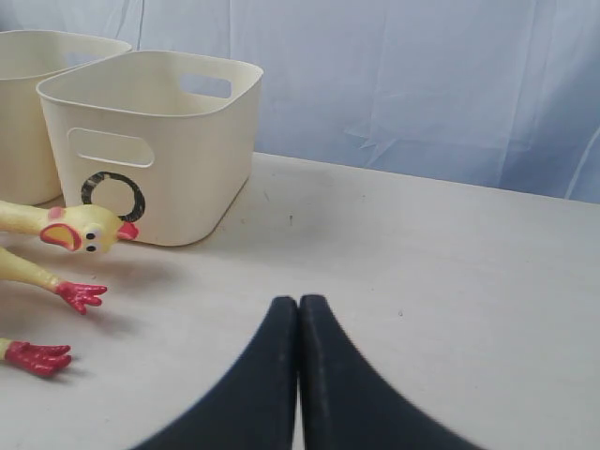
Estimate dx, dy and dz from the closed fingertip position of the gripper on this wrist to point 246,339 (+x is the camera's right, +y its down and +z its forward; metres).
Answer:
(-0.041, 0.076, 0.249)

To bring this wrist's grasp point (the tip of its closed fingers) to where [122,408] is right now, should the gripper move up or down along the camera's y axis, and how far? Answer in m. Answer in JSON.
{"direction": "down", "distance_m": 0.102}

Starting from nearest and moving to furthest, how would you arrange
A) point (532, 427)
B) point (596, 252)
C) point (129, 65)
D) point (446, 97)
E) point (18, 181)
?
point (532, 427), point (18, 181), point (596, 252), point (129, 65), point (446, 97)

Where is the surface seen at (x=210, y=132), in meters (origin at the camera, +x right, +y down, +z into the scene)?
(-0.081, -0.066, 0.423)

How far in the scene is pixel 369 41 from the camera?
726 mm

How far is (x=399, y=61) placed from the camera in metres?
0.73

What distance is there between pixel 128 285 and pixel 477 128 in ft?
1.95

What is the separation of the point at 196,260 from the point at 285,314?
36.8 cm

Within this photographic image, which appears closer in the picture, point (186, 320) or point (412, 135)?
point (186, 320)

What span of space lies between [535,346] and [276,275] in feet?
0.77

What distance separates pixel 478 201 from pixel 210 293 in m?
0.40

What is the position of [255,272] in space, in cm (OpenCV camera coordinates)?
(-4.2, 6.5, 44.7)

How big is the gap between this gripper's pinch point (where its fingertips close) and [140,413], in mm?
237

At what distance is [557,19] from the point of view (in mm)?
661

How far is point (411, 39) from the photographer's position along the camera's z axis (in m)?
0.71

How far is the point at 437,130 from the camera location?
77.4 cm

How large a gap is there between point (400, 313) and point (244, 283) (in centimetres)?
14.5

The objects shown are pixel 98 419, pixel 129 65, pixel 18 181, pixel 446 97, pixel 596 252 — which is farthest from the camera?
pixel 446 97

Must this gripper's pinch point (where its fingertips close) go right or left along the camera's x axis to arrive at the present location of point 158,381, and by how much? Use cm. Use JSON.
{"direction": "left", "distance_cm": 9.8}

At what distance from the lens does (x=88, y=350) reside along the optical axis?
0.35 m

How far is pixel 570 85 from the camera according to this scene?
70.1cm

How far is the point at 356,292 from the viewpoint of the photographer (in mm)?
435

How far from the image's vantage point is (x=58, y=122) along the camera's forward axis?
40.7 centimetres

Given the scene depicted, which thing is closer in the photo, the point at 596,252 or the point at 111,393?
the point at 111,393

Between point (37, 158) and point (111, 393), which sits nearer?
point (111, 393)

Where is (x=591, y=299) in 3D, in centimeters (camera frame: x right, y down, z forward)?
(28.5, 9.2, 45.5)

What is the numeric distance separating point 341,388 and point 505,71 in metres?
0.74
